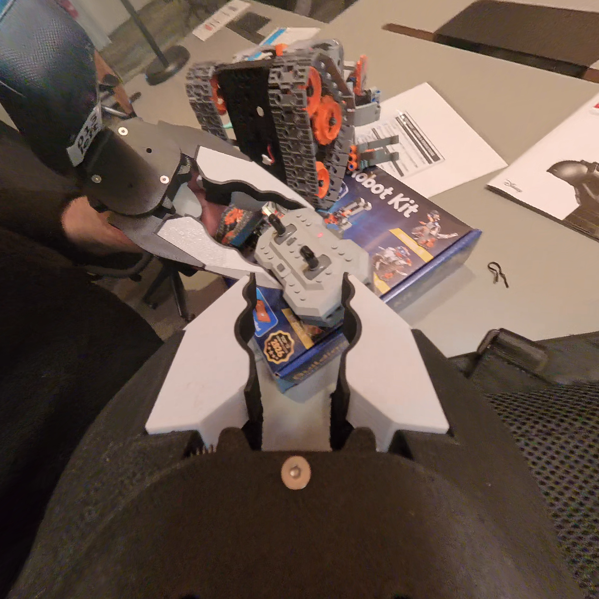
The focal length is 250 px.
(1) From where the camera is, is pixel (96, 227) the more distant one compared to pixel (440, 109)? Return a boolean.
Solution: false
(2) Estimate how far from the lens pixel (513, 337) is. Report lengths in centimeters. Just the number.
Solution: 16.4
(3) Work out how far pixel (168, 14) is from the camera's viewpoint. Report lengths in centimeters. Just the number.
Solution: 456.1
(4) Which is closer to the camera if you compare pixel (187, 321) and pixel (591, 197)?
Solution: pixel (591, 197)
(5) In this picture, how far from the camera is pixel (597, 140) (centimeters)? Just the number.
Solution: 27.1
